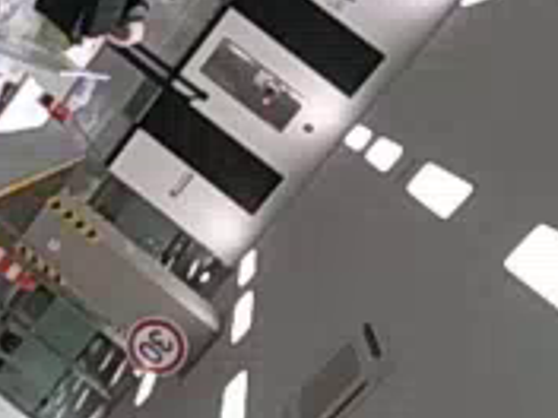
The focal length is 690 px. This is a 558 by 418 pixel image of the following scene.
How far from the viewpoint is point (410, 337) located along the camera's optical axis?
3.989m

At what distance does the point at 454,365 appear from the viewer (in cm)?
341.8

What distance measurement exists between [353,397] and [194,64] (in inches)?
245.38

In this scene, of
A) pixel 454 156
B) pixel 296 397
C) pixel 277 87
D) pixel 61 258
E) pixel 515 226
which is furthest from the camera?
pixel 277 87

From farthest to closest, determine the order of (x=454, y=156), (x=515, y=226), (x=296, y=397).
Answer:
(x=454, y=156), (x=296, y=397), (x=515, y=226)

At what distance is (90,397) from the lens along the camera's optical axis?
10023mm

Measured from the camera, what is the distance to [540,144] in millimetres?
4384

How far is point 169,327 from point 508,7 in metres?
4.561

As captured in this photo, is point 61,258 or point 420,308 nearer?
point 420,308

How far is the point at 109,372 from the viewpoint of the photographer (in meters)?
9.951

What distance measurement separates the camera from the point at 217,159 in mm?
9564

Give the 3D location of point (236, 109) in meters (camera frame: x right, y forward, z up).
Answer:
(-0.611, 9.437, 1.363)

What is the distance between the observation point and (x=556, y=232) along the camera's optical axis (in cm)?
351.0

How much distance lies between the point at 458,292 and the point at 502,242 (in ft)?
1.141

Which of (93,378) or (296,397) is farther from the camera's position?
(93,378)

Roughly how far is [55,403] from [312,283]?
5720mm

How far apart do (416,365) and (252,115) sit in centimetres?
619.6

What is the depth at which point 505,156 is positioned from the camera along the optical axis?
4.663 m

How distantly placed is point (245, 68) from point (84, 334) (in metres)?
4.467

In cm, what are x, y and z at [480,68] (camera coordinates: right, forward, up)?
(171.0, 653.3, 125.0)

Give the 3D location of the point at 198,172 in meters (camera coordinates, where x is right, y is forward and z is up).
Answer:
(-1.148, 9.575, 0.509)

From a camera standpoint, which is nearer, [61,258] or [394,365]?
[394,365]

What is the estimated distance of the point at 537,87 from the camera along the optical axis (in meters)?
5.054
